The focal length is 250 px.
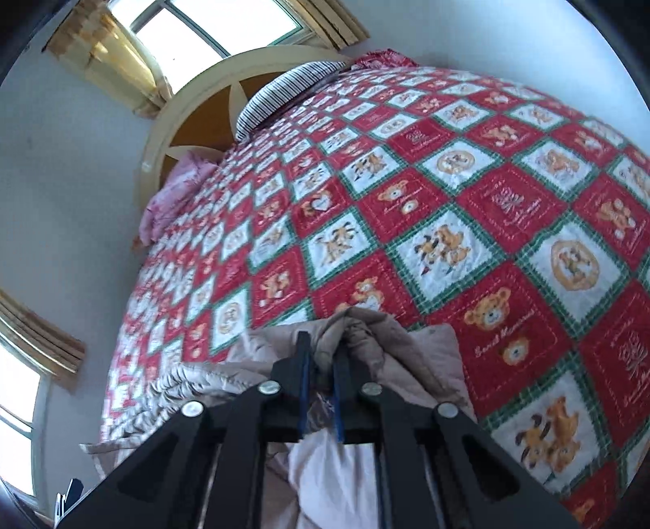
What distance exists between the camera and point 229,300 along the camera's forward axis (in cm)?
35.4

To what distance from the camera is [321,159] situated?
1.418ft

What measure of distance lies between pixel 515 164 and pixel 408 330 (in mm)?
214

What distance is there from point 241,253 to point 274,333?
0.29 meters

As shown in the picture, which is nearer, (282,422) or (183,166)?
(282,422)

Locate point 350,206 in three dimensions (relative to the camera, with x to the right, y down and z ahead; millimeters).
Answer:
(44, -91, 304)

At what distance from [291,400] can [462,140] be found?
341mm

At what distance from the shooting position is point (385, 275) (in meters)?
0.22

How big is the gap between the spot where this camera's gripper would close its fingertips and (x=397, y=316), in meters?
0.09

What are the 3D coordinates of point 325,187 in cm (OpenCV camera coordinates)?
(1.4, -13.1, 34.5)

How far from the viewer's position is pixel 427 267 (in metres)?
0.20

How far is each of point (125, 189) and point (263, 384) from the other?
1943 mm

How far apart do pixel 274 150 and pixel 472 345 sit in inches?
27.77

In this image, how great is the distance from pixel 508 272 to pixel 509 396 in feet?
0.30

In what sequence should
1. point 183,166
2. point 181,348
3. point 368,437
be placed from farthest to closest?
point 183,166, point 181,348, point 368,437

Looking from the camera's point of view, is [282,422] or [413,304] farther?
[413,304]

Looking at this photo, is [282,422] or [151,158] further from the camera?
[151,158]

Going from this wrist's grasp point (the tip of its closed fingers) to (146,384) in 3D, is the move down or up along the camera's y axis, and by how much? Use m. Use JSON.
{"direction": "down", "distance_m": 0.181}

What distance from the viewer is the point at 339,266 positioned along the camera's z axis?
0.26 metres

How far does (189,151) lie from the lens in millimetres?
1226

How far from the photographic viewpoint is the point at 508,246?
6.20 inches

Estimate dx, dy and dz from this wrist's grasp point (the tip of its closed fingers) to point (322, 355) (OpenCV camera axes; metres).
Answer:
(0.002, -0.003, -0.025)

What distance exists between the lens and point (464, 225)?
19.4 cm

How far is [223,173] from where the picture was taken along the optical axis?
912 mm

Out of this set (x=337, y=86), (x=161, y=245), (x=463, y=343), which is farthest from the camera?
(x=161, y=245)

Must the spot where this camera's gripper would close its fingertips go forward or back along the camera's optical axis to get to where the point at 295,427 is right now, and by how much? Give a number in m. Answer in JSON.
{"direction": "back", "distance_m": 0.066}

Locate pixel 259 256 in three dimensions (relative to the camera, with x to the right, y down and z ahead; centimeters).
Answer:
(-8.1, -3.2, 35.8)
